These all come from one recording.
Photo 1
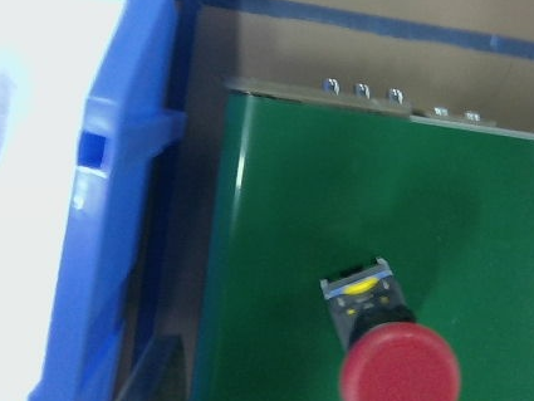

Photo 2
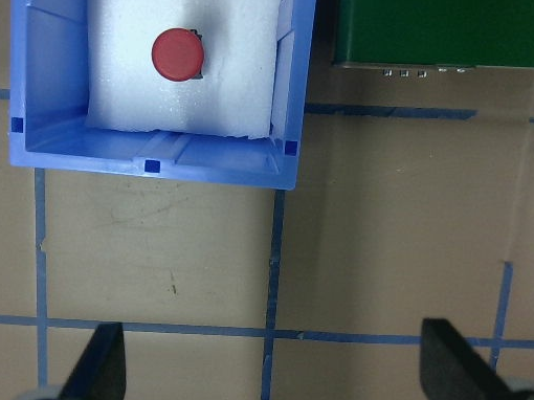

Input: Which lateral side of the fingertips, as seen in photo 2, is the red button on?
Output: Left.
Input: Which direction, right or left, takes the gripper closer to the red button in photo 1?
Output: Right.
